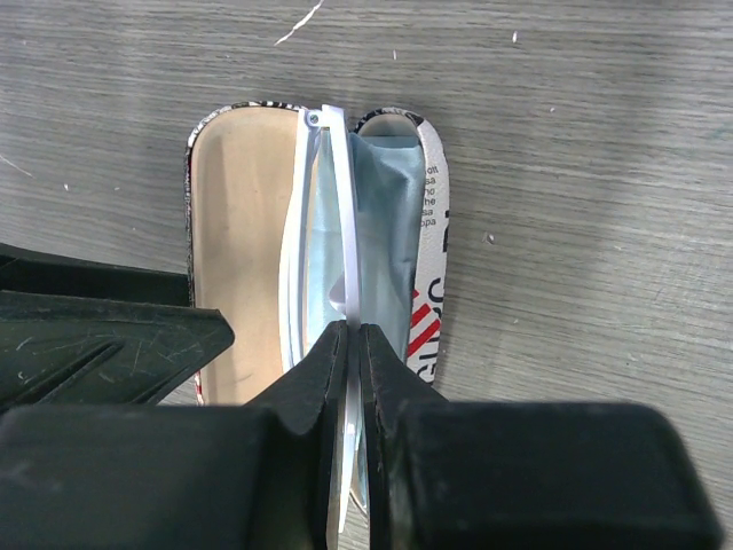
Operator: what's the gap in depth from point (384,292) to point (76,211)
(in centimetres) Round it. Return JSON.
Robot: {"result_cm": 10}
Operator: what's the gap in depth from point (617,158) to point (265,26)
(in centimetres) Round it. Return JSON.
Robot: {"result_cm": 3}
Operator: From this vantage point, how far off is point (580,162) (centimetres)? Round it. Return JSON.
Robot: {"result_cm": 16}
Operator: Point (623,363) is less than 40 cm from camera, true? Return JSON.
Robot: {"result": true}
